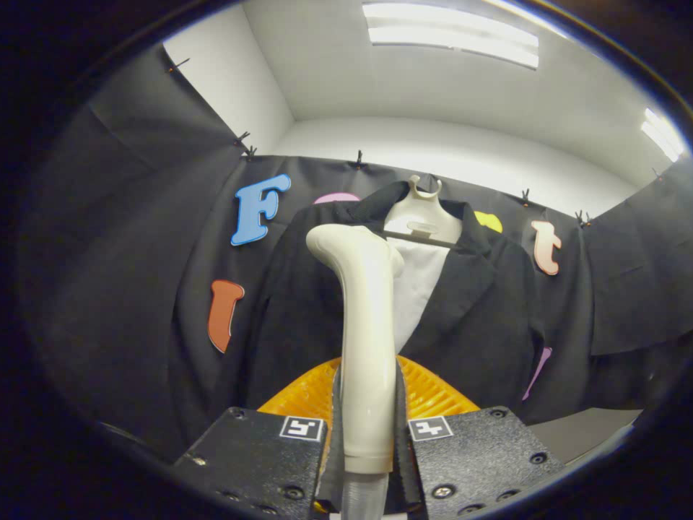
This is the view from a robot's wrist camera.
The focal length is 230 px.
From the viewpoint of this shot, is the spot at (333, 355) under 59 cm away?
a) Yes b) No

a

depth from camera for the jacket at (481, 326)
a) 12 cm b) 6 cm c) 3 cm d) 24 cm

d

Quick one: the steamer at (365, 339) nearer the lens than the spot at (426, 100)?
a) No b) Yes

b

Pick the farther one: the spot at (528, 284) or the spot at (265, 398).
a) the spot at (528, 284) b) the spot at (265, 398)

a

